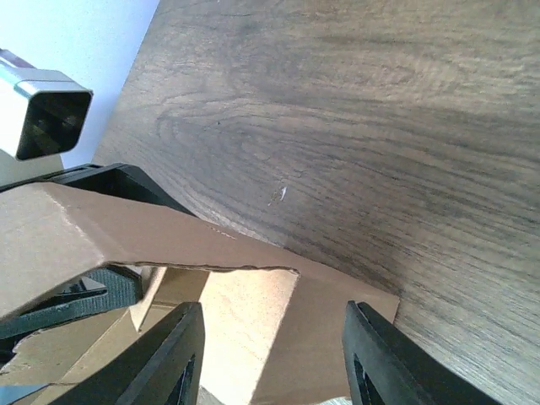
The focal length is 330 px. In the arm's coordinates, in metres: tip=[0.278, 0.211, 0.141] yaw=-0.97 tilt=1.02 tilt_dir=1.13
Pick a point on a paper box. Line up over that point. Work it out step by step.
Paper box: pixel (274, 303)
Going straight down, the gripper lands at: (420, 329)
Offset right in the picture ≈ -0.019 m
Offset up in the picture ≈ 0.008 m
Picture right, in the arm's axes = (cos(yaw), sin(yaw)) = (cos(-0.97), sin(-0.97)) = (0.565, -0.825)
Picture up, in the arm's axes = (-sin(yaw), cos(yaw)) = (0.825, 0.565)
Move = offset right × picture right + offset up × picture up = -0.019 × (0.565, -0.825) + 0.008 × (0.825, 0.565) = (-0.004, 0.020) m
Target = tip + move = (0.278, 0.211) + (-0.004, 0.020) = (0.274, 0.231) m
Length of the move = √((-0.004)² + 0.020²) = 0.02040 m
Lined up already (within 0.02 m)? 0.02040 ≥ 0.02, so no
